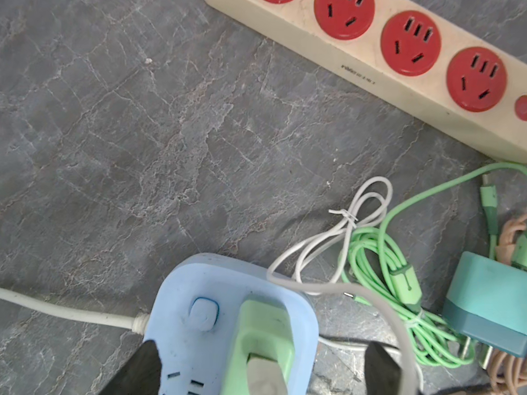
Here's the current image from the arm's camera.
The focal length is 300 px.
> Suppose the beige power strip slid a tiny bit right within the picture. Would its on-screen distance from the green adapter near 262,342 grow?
yes
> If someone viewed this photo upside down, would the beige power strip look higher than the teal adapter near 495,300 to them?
no
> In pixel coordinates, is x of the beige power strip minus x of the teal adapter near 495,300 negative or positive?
negative
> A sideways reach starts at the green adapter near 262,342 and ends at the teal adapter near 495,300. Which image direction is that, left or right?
right
